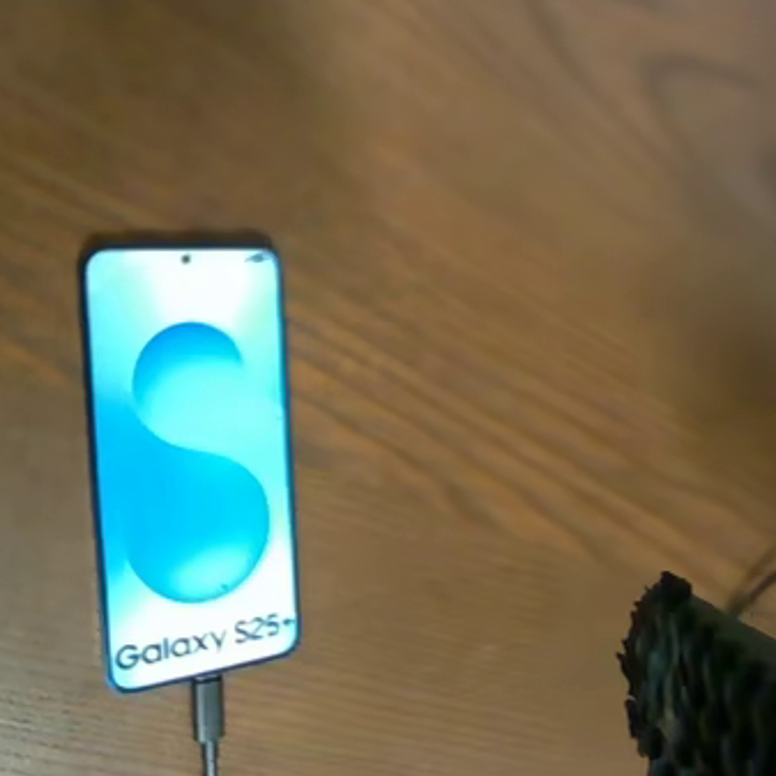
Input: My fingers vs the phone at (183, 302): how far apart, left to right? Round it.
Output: Looks like 3cm to the left.
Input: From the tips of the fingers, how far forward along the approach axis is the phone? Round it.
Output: Approximately 18cm.
